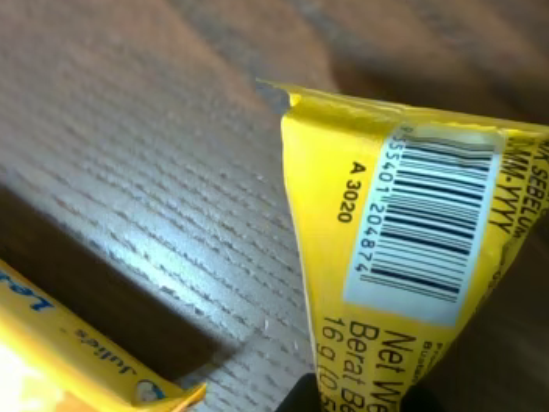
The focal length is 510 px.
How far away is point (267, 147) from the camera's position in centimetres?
11.5

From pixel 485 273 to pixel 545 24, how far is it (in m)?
0.07

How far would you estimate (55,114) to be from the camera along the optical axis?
0.399ft

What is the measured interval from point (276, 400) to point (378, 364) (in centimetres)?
5.2

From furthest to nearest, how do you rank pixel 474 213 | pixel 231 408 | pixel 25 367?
pixel 231 408 > pixel 25 367 > pixel 474 213

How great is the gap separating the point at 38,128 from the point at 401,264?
9.0cm

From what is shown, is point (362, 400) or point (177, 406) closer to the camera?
point (362, 400)

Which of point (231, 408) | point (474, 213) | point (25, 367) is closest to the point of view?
point (474, 213)

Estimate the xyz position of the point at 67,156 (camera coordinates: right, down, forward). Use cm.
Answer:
(-4.5, -1.1, 12.2)

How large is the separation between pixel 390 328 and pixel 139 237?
6.8cm

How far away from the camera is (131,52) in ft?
0.39

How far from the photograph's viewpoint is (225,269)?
4.67 inches

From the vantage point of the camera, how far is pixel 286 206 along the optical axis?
0.378 ft

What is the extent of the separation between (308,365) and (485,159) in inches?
2.70

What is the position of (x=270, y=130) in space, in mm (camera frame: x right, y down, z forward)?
(0, -17, 114)

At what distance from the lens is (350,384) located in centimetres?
7.6

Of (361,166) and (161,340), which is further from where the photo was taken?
(161,340)

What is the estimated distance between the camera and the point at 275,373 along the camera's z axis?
4.68 inches

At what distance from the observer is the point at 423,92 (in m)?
0.11

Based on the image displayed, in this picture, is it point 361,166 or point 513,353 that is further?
point 513,353

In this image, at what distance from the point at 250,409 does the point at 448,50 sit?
0.09 metres

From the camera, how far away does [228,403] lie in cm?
12.2

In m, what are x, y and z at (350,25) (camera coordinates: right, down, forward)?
(0.017, -0.039, 0.109)
